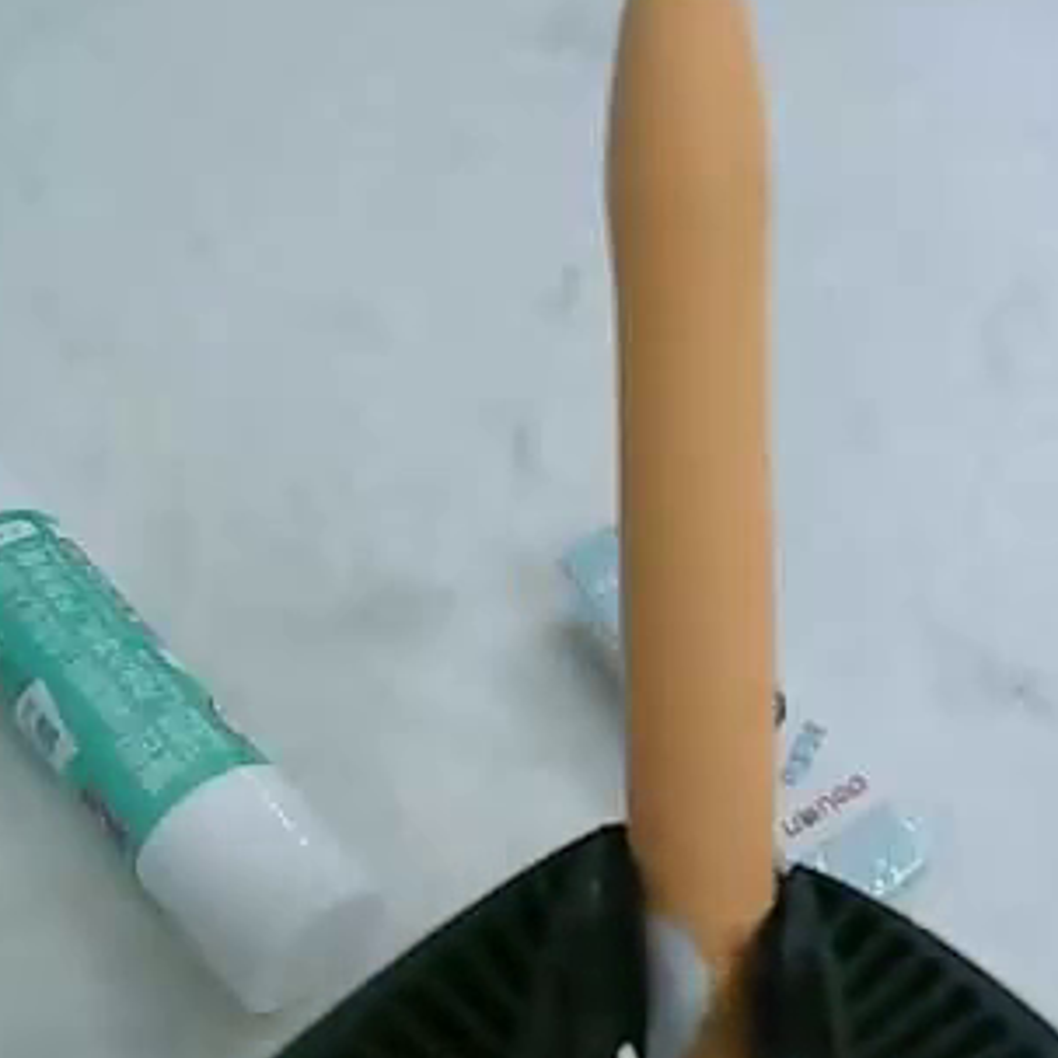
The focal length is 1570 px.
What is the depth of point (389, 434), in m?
0.217
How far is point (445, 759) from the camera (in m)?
0.197
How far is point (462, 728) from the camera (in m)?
0.199
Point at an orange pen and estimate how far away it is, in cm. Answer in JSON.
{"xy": [693, 368], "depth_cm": 11.9}
